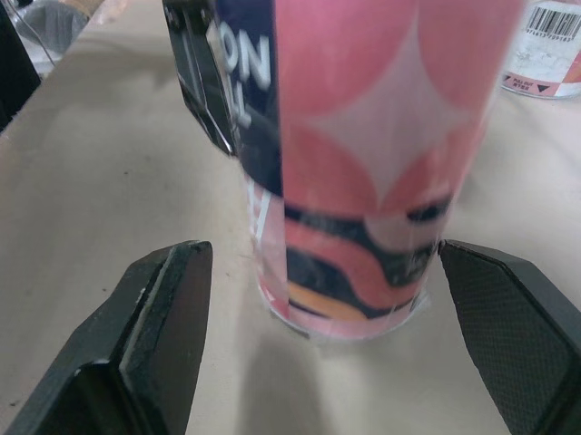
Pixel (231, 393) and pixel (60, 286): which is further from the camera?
pixel (60, 286)
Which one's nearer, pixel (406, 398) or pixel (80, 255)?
pixel (406, 398)
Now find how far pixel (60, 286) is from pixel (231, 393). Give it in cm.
roughly 7.2 centimetres
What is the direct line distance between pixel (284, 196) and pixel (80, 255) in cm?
roughly 9.8 centimetres
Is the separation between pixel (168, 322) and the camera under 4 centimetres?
no
